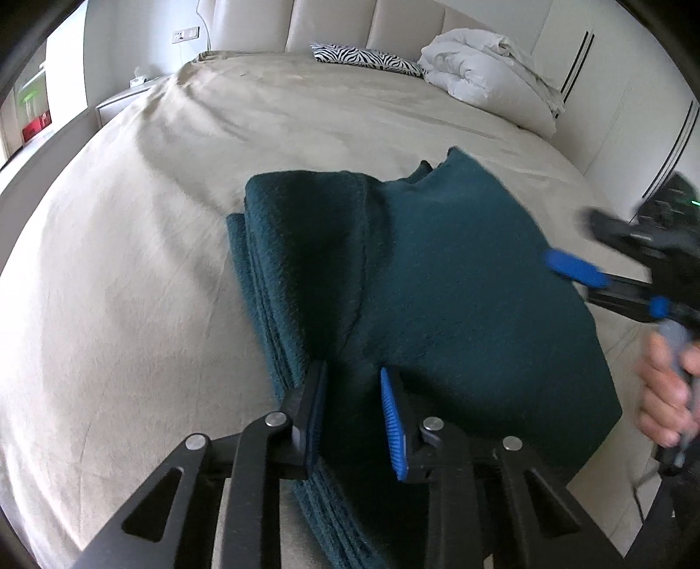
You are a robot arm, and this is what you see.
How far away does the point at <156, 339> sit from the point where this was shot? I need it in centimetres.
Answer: The camera is 11.8 cm from the point at <156, 339>.
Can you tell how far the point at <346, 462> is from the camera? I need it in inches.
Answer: Roughly 3.8 in from the viewpoint.
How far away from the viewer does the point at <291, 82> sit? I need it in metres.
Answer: Estimated at 0.491 m.
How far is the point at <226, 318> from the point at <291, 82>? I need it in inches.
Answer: approx 26.0 in
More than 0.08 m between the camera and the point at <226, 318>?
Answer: Yes.
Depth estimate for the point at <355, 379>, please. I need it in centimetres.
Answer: Depth: 11.7 cm.
